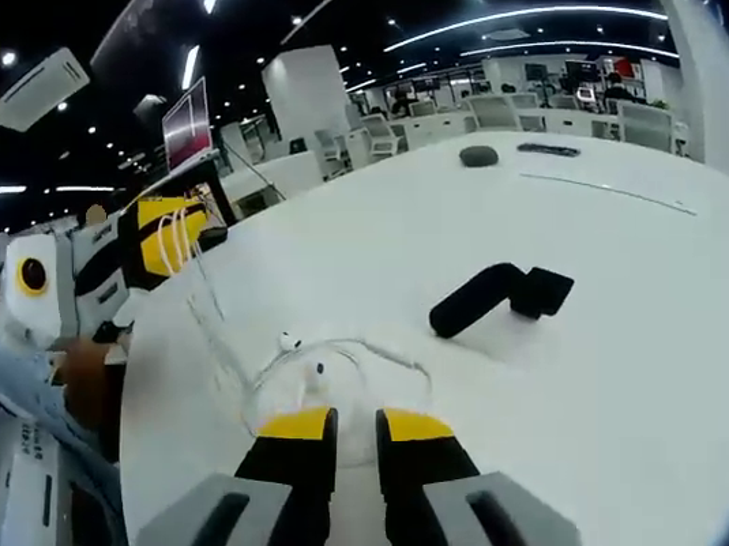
Could you estimate how far the spot at pixel (382, 128) is from the camera? Use centimeters. A rough figure will do.
298 cm.
Which sits closer to the camera, the spot at pixel (488, 317) or the spot at pixel (592, 188), in this frame?
The spot at pixel (488, 317).
How far away does the spot at pixel (320, 287) sit from the point where this was shot? Use centimeters. A rough figure will do.
25 cm.
For the spot at pixel (354, 198) and the spot at pixel (557, 260), whose distance to the camera is larger?
The spot at pixel (354, 198).
Judging from the image, how far is the spot at pixel (320, 287) from the spot at pixel (382, 128)? Use centimeters. A rough figure will do.
321 cm.
How far away does the spot at pixel (420, 501) sit from the point where this was shot? Use centimeters. A rough figure will do.
5 cm.
